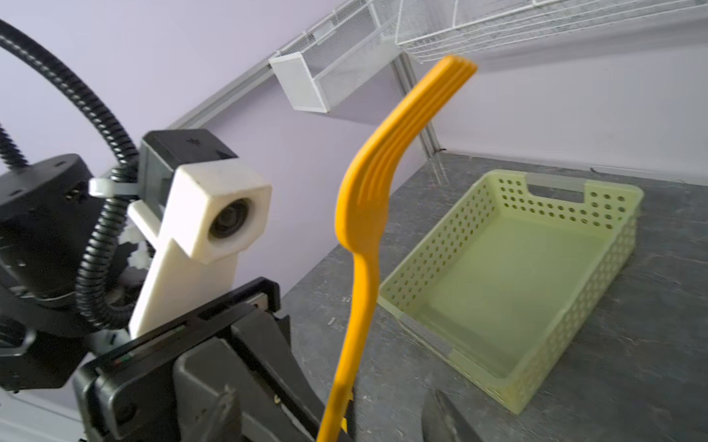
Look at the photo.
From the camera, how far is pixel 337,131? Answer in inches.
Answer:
Its depth is about 30.2 inches.
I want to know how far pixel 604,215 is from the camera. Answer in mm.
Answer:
Close to 465 millimeters.
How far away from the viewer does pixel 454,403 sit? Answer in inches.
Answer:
It's roughly 16.4 inches from the lens.
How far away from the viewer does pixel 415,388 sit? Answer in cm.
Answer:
It's 45.1 centimeters away.
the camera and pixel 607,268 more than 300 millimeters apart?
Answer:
yes
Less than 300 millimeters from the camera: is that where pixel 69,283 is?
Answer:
yes
